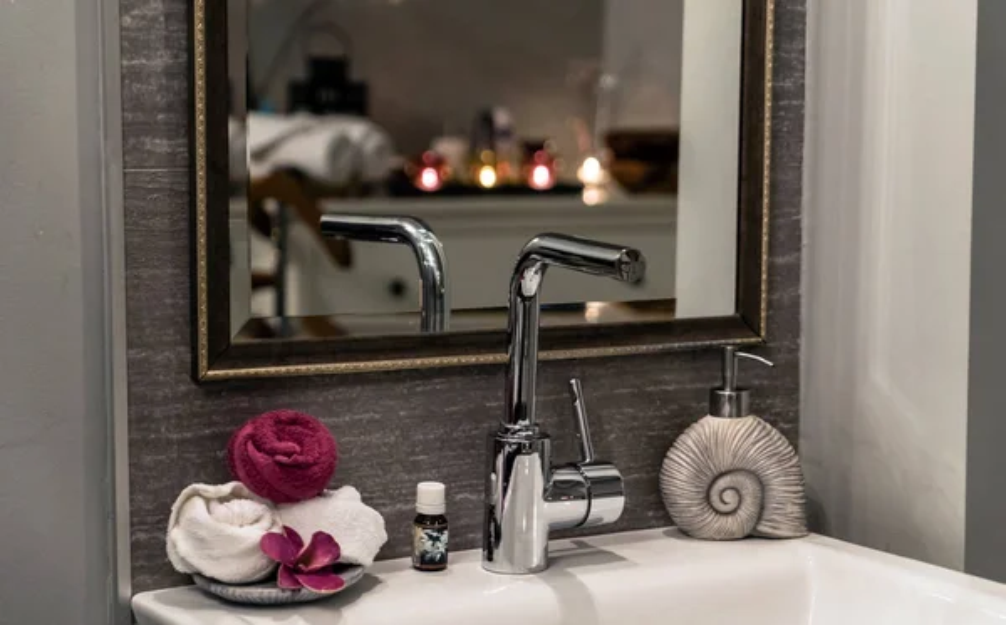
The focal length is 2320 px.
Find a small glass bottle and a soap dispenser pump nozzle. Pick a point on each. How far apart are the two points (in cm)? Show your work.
Small glass bottle: at (430, 528), depth ≈ 176.6 cm
Soap dispenser pump nozzle: at (730, 389), depth ≈ 189.6 cm
Gap in the image plane ≈ 26.2 cm
Depth gap = 189.6 − 176.6 = 13.0 cm
Distance = √(gap in the image plane² + depth gap²) = √(26.2² + 13.0²) = 29.2 cm
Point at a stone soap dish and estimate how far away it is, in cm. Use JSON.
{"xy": [274, 590], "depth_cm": 166.3}
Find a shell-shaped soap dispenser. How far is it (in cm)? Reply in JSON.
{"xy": [733, 470], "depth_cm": 188.8}
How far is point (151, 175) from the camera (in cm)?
170.0
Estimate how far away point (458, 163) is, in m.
1.79
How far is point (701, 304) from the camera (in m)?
1.93
